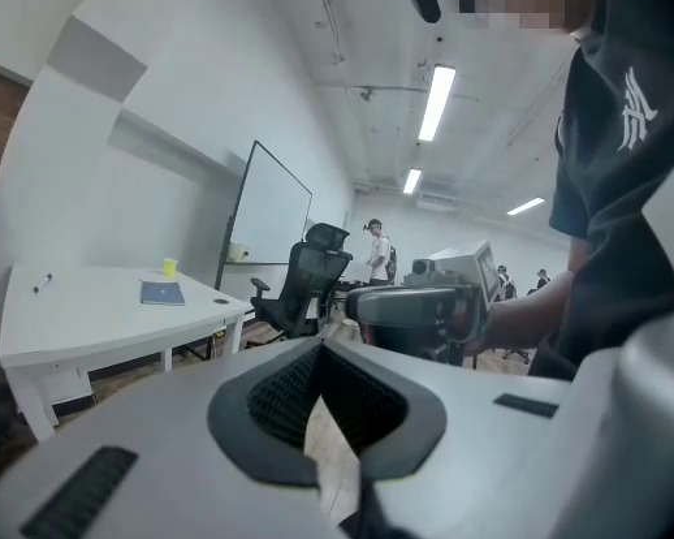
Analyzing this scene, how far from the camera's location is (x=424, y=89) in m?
1.376

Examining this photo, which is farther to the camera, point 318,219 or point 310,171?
point 318,219

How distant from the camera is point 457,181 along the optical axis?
3.247 meters

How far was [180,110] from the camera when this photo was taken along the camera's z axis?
56.2 centimetres

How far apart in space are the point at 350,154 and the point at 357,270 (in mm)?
2043

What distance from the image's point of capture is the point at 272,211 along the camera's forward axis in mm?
1325

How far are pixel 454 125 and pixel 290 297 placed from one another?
8.920 feet

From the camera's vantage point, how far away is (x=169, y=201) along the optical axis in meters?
0.781

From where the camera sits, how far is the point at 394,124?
212.0 centimetres

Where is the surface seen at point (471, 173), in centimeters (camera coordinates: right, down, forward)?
(239.8, -160.3, 285.2)

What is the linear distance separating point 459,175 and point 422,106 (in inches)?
71.42

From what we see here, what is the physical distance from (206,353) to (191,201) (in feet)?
3.207

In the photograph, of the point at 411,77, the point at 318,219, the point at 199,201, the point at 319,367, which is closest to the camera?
the point at 319,367

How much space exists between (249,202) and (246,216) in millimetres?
89

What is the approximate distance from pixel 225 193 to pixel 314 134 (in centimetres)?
136.1

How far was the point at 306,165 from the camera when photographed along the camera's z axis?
77.36 inches

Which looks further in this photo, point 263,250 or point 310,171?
point 310,171

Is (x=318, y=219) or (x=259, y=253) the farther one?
(x=318, y=219)

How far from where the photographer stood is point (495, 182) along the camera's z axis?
9.517ft

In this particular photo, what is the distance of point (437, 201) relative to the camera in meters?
4.140

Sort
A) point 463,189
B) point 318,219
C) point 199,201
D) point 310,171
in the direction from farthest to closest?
point 463,189 > point 318,219 > point 310,171 > point 199,201

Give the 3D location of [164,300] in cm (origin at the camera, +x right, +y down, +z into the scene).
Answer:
(-51.3, 10.6, 46.4)

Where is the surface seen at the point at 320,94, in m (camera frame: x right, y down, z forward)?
(-0.146, -1.961, 1.693)
